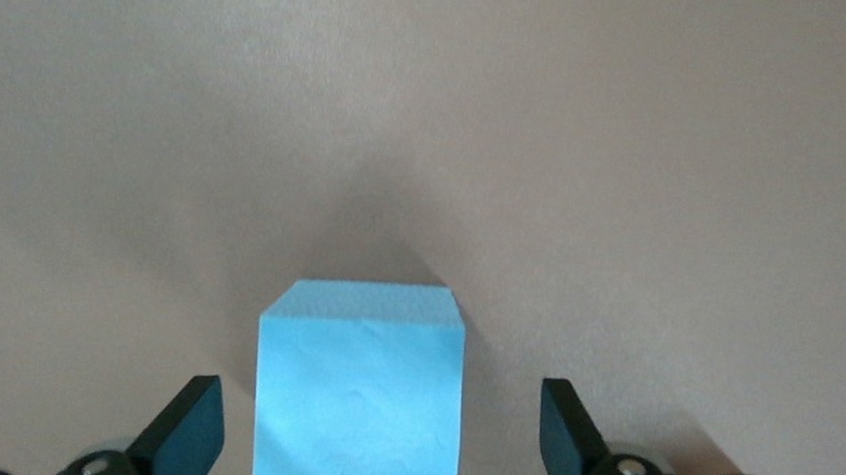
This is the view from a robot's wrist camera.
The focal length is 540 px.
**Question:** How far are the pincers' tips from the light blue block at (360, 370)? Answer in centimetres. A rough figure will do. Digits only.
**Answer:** 2

